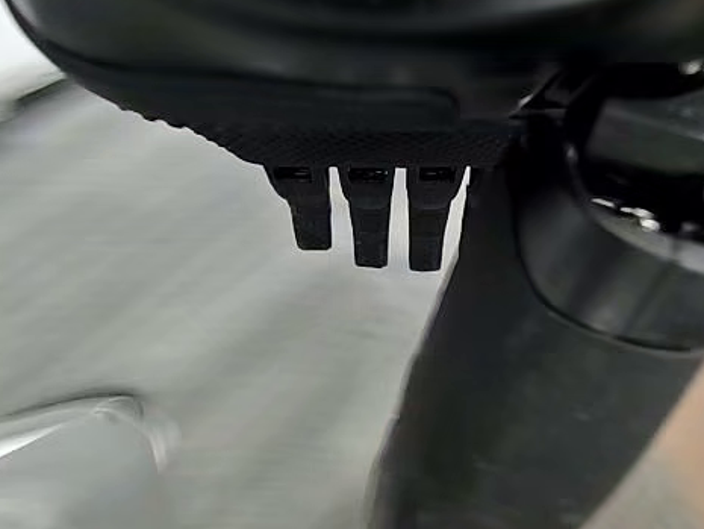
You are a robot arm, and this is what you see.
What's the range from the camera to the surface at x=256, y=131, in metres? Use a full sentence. The camera sees the surface at x=256, y=131 at a depth of 0.072 metres.
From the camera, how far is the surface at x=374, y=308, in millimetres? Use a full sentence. The distance from the camera to the surface at x=374, y=308 is 642 millimetres.
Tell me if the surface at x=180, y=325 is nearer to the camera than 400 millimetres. no
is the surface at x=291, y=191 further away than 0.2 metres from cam no
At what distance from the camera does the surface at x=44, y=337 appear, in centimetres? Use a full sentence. In this image, the depth of the surface at x=44, y=337 is roughly 57.1 centimetres.
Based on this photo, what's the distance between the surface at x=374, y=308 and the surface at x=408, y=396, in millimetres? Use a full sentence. The Euclidean distance from the surface at x=374, y=308 to the surface at x=408, y=396 measures 552 millimetres.
